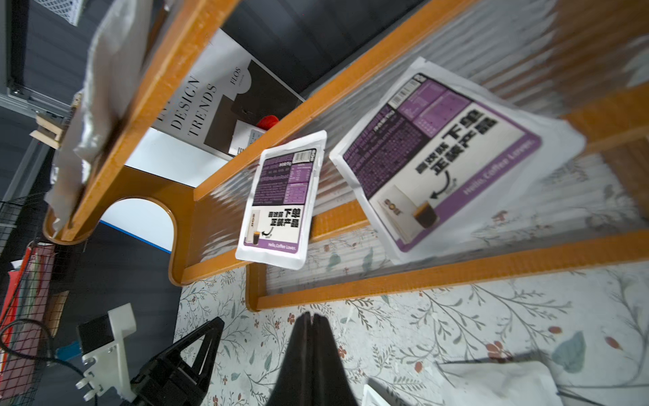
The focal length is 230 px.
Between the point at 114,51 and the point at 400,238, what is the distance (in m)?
0.181

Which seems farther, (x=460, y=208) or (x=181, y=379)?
(x=181, y=379)

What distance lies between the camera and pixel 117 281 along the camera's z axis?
59.5 centimetres

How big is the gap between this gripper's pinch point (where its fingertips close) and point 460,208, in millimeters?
92

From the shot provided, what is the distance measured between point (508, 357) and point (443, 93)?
0.235 metres

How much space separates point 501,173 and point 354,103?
0.131m

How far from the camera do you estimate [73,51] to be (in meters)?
0.448

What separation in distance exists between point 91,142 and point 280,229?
0.137 m

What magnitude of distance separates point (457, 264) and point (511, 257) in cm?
4.5

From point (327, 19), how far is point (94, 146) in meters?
0.441

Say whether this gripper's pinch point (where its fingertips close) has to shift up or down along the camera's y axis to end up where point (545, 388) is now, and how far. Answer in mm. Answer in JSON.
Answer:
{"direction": "down", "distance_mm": 92}

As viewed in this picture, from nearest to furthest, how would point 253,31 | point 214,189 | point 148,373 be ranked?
point 148,373
point 214,189
point 253,31

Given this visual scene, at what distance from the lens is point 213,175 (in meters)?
0.350

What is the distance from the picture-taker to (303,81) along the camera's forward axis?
534 mm

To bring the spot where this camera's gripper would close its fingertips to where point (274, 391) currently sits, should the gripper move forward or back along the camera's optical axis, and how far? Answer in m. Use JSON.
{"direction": "back", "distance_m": 0.039}

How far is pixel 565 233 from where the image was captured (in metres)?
0.209

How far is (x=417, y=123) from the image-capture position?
149 mm

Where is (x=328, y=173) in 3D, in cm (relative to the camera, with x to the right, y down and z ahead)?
(1.2, -2.1, 19.7)

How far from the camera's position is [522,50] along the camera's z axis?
0.436 feet

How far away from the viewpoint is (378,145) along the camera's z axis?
0.167 metres

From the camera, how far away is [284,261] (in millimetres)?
200

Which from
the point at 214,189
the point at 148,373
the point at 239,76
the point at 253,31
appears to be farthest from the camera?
the point at 253,31

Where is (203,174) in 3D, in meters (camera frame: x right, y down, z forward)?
(-0.227, -0.046, 0.463)

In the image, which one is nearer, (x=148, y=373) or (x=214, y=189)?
(x=148, y=373)

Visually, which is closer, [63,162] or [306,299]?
[63,162]

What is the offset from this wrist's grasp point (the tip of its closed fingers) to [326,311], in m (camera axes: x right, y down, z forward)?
(0.017, 0.110, 0.253)

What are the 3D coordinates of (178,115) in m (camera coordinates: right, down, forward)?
(-0.206, -0.118, 0.344)
